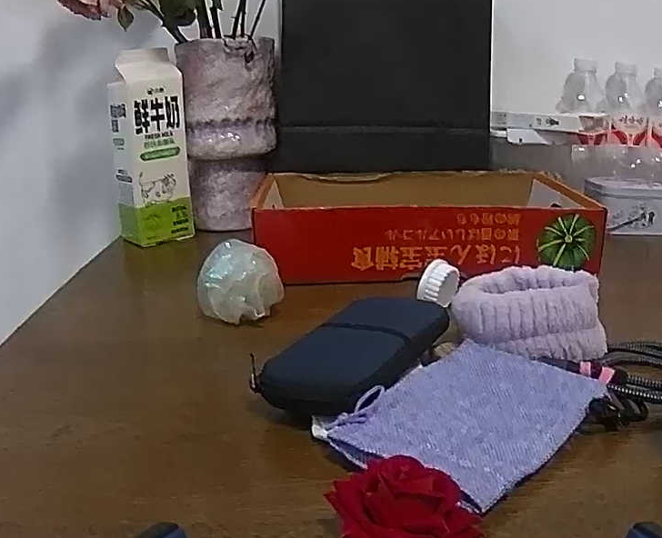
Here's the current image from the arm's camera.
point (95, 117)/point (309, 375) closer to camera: Point (309, 375)
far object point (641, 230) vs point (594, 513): Point (641, 230)
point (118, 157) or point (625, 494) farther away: Point (118, 157)
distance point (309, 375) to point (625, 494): 0.174 m
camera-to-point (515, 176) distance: 0.812 m
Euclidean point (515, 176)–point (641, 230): 0.181 m
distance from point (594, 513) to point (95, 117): 0.856 m
